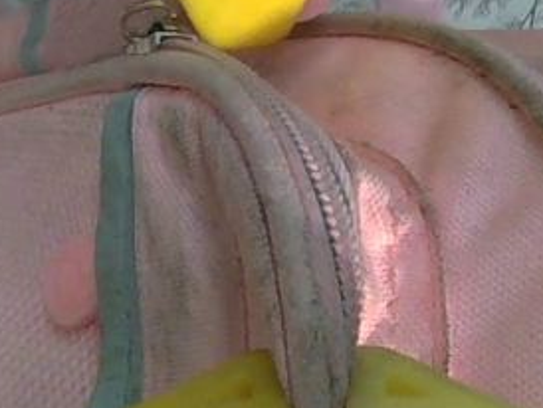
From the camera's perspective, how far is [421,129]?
0.126 m

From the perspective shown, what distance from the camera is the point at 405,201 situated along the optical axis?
0.118 metres

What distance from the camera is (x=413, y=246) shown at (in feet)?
0.381

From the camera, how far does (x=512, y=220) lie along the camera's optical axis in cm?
11.4

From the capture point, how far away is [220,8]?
124mm

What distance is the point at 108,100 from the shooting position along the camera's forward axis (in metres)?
0.136

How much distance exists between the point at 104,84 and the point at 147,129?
0.017m

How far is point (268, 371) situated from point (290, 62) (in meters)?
0.066

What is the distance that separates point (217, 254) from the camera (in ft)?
0.389

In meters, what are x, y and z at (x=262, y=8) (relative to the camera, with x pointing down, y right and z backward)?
(-0.033, -0.001, -0.126)

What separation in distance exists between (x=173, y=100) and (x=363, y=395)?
6.3cm

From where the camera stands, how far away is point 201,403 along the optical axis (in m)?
0.081

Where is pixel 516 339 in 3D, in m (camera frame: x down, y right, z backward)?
(0.018, 0.034, -0.107)

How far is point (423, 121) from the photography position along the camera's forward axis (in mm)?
127

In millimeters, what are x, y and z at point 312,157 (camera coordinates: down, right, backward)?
(-6, 5, -102)

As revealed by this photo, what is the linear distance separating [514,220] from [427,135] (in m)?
0.021
